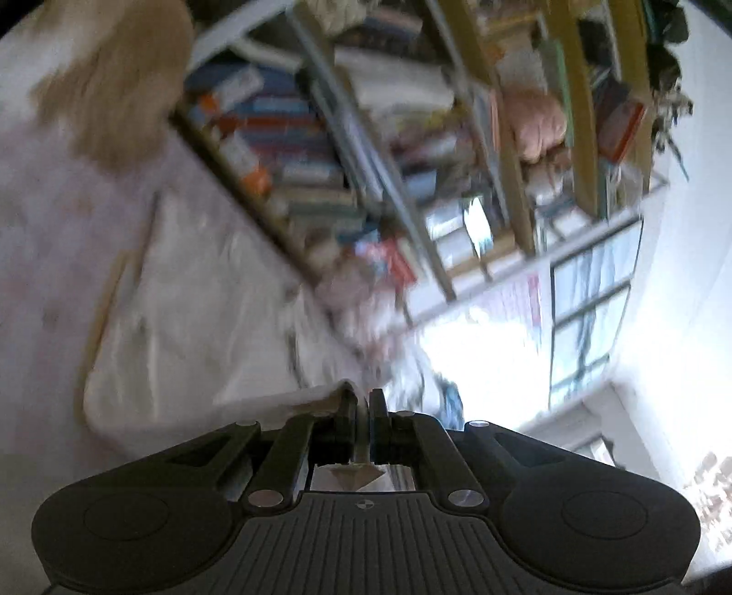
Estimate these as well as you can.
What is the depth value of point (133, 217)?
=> Estimated at 32.6 cm.
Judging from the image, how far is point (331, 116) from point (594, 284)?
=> Around 152.6 cm.
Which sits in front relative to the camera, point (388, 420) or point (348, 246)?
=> Point (388, 420) is closest.
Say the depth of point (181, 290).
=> It's about 36.7 cm away.
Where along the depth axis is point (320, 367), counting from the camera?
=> Roughly 64.9 cm.
